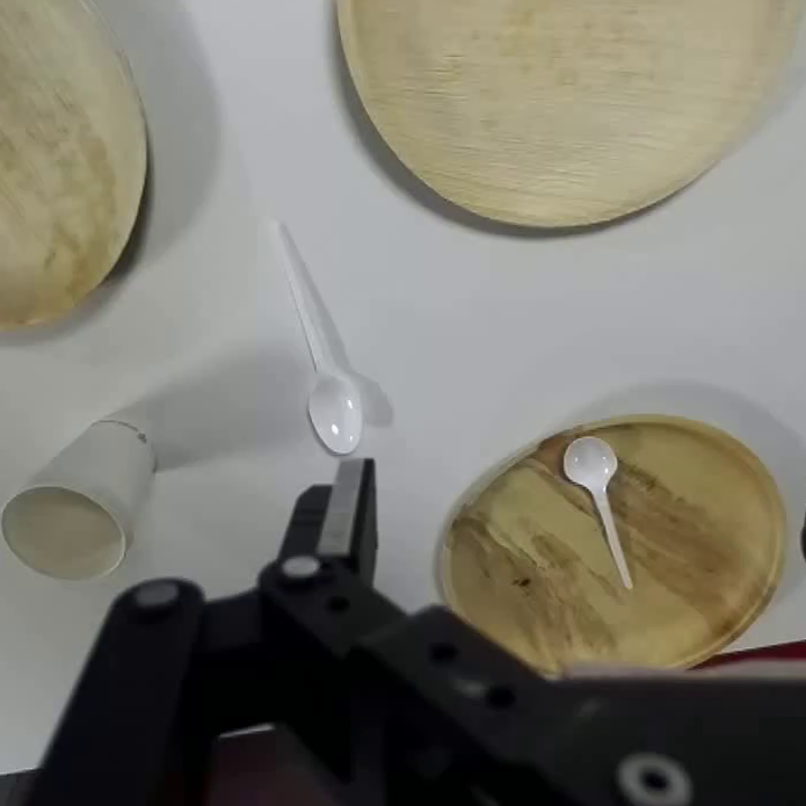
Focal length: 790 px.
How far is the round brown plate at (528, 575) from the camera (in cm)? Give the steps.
True size ≈ 25.3 cm
Edge pixels: (440, 550), (785, 536)
Size in pixels = √((785 - 440)² + (550 - 536)²) = 345 px
Depth = focal length · true size / size in pixels = 790 · 25.3 / 345 = 57.9 cm
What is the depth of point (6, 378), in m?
0.556
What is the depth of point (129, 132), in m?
0.458
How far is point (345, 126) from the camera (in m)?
0.471
